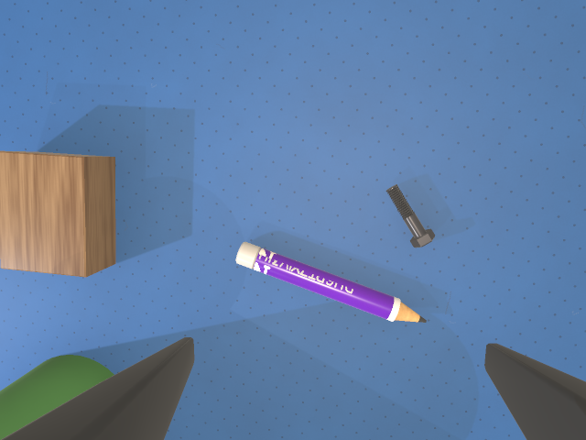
> From the camera, how far is the block at 57,213?
24.4 cm
> What is the direct line distance between the point at 283,291 and the block at 57,213?
14.6 cm
> What is the Euclidean distance between the bolt at 410,218 and the marker at 325,283?
6.4 cm
> Depth of the marker at 325,283 from the viewer?
24.9 cm
> Camera-to-bolt at 410,218 range?
24.1 cm
